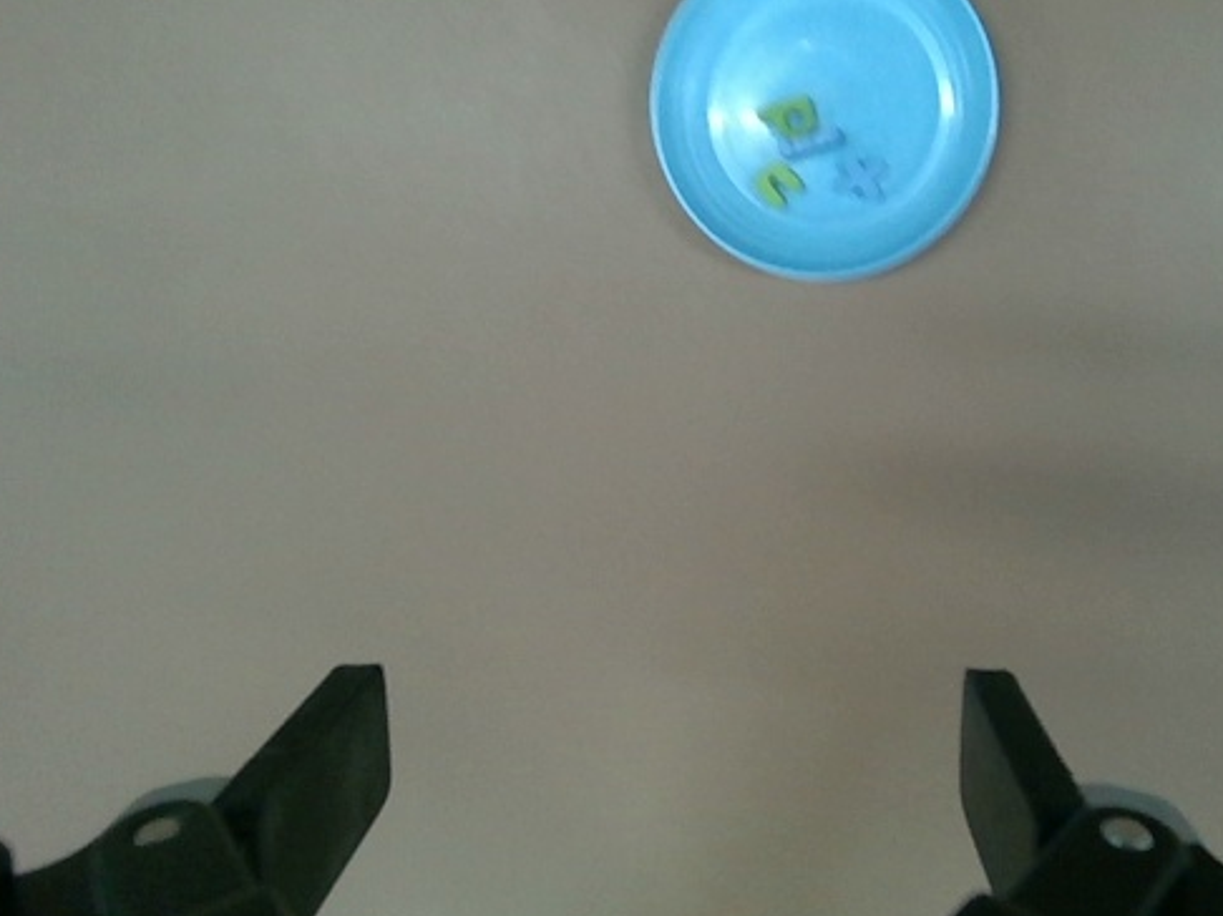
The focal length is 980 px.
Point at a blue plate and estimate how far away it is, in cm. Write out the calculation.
Position in the image: (824, 94)
Edge pixels: (653, 101), (997, 101)
Apparent size = 997 - 653 = 344 px
Physical size ≈ 19.8 cm
Depth = focal length × physical size / apparent size = 980 × 19.8 / 344 = 56.4 cm
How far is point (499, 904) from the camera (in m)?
0.683
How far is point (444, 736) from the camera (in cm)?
66.5
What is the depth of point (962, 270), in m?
0.594
